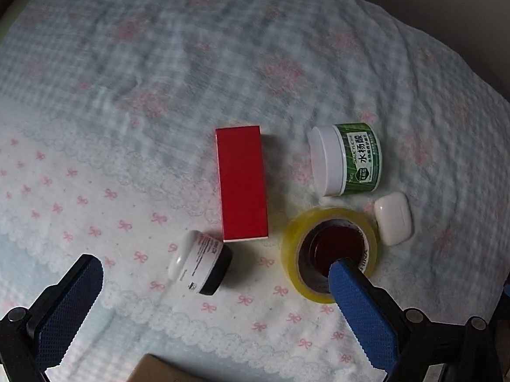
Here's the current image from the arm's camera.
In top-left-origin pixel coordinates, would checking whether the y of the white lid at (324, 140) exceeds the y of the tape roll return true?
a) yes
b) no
b) no
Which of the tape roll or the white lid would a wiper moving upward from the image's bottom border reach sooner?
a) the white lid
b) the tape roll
b) the tape roll
